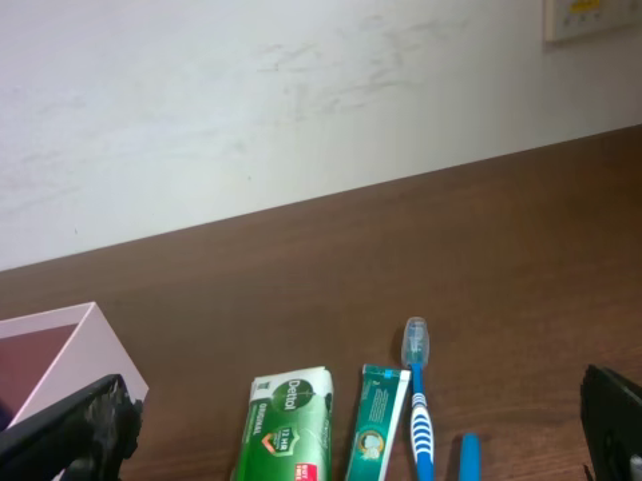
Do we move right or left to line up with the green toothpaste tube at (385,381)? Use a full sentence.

The green toothpaste tube at (385,381) lies to the gripper's right.

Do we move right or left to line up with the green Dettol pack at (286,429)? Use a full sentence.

The green Dettol pack at (286,429) lies to the gripper's left.

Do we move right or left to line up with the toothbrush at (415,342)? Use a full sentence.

The toothbrush at (415,342) lies to the gripper's right.

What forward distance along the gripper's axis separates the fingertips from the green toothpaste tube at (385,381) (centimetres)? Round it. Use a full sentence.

The axial distance from the jaws to the green toothpaste tube at (385,381) is 16cm.

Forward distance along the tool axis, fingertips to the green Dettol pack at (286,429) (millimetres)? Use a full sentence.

Projected onto the approach axis, the distance from the fingertips to the green Dettol pack at (286,429) comes to 114mm.

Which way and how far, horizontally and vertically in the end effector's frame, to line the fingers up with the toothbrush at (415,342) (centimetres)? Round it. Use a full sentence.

To line the gripper up with the toothbrush at (415,342) in its own frame, it should move 5cm right and 13cm down.

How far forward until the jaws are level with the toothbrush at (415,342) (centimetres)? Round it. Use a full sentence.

Counting only the direction the gripper points, the toothbrush at (415,342) is ahead of the jaw tips by 18cm.

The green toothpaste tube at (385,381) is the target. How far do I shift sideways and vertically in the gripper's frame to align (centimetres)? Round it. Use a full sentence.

Aligning the claw with the green toothpaste tube at (385,381) in the gripper frame takes 3cm right and 14cm down.

